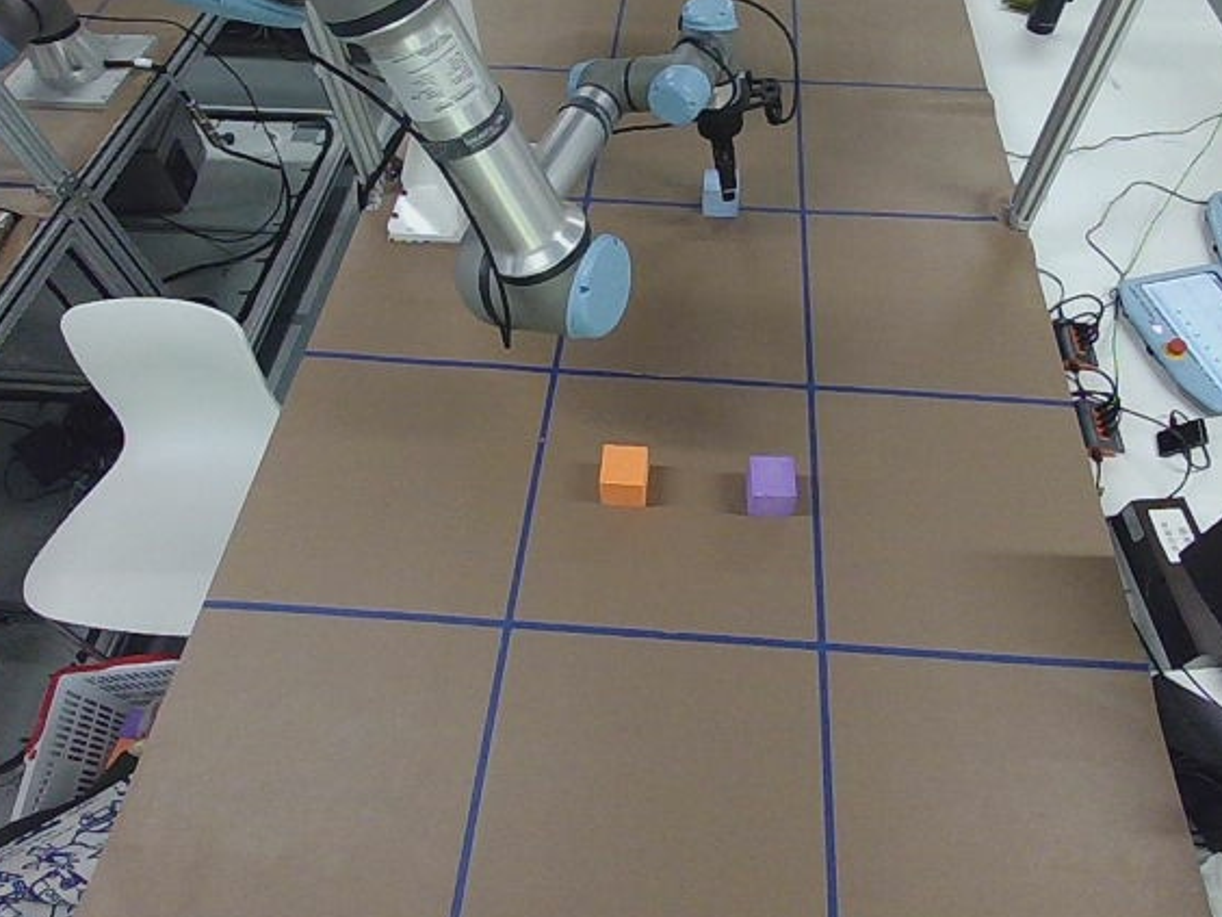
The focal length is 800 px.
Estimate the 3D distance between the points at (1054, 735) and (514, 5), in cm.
179.0
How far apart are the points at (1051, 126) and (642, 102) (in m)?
0.669
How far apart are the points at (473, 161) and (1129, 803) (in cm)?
98.8
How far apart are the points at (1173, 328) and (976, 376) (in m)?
0.440
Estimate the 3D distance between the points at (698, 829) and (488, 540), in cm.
44.2
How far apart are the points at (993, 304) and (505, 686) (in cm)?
96.3
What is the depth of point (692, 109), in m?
1.086
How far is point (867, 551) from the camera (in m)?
1.073
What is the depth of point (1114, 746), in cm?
93.1
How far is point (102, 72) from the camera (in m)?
1.703
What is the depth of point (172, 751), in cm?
93.1
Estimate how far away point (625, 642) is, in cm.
100.4
